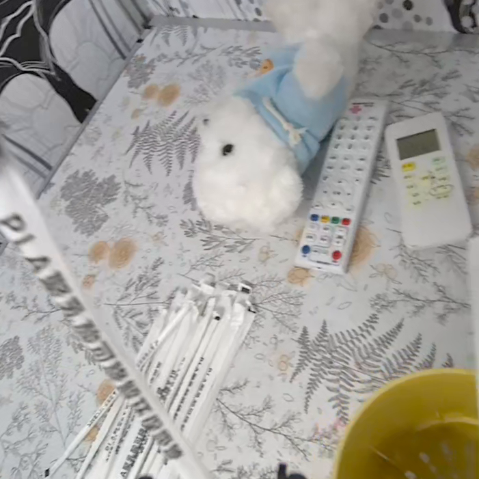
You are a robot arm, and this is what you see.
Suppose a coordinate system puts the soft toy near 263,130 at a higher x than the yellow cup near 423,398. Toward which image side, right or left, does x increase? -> left
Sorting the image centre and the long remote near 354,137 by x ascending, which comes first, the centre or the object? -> the centre
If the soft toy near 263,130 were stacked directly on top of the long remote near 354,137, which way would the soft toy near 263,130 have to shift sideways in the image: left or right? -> right
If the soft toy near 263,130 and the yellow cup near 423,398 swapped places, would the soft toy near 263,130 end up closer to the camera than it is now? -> yes
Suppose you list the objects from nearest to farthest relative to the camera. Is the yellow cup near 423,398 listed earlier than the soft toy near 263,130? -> yes
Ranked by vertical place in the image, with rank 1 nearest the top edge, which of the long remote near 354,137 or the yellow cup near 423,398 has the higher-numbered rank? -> the yellow cup
